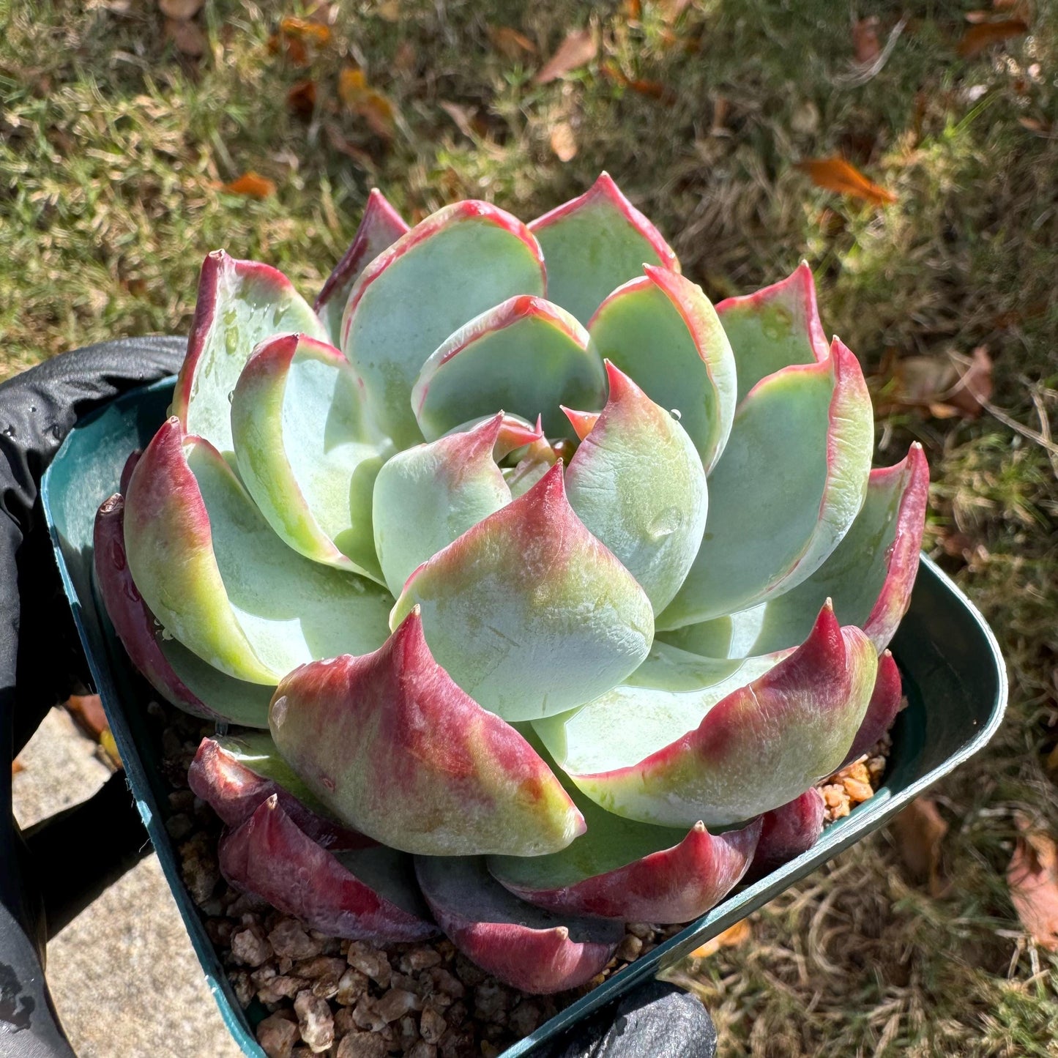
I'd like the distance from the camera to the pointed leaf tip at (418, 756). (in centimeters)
About 16.1 cm.

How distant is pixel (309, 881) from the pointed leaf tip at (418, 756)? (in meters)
They're about 0.020 m apart.

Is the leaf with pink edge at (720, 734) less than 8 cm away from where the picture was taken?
No

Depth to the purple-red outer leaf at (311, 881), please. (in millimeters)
Depth: 168 mm.

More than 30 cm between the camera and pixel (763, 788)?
No

